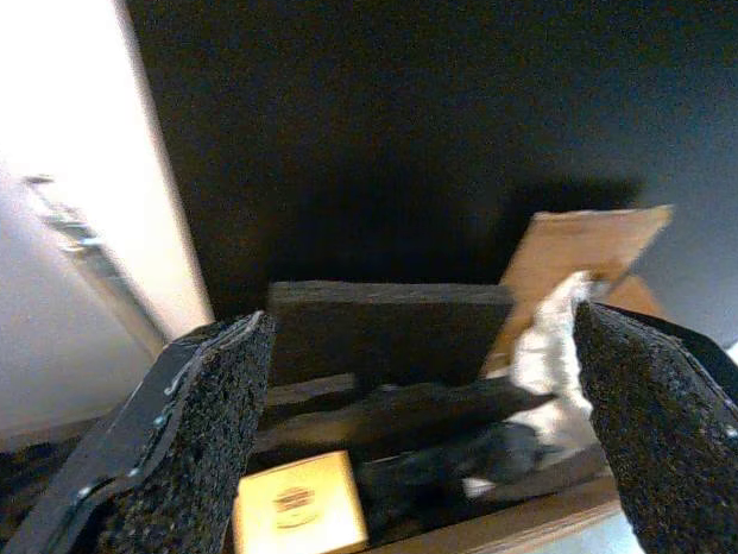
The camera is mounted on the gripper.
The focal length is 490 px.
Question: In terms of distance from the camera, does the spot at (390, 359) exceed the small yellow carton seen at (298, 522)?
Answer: yes

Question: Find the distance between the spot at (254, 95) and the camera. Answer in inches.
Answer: Roughly 10.2 in.

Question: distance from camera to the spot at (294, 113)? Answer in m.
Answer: 0.273 m or so.

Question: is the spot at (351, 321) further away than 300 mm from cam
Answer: yes

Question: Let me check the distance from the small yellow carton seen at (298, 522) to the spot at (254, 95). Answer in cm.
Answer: Around 32.5 cm.

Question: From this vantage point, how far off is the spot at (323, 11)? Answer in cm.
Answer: The spot at (323, 11) sits about 23.2 cm away.

